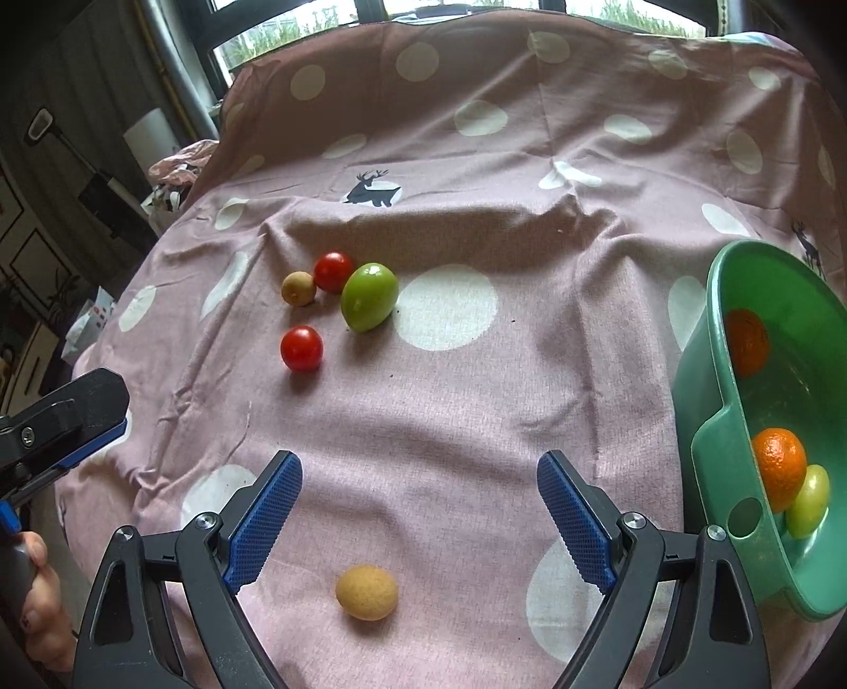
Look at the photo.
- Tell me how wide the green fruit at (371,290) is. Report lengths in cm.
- 4.1 cm.
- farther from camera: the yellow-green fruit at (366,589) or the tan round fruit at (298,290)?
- The tan round fruit.
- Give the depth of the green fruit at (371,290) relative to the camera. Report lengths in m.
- 0.193 m.
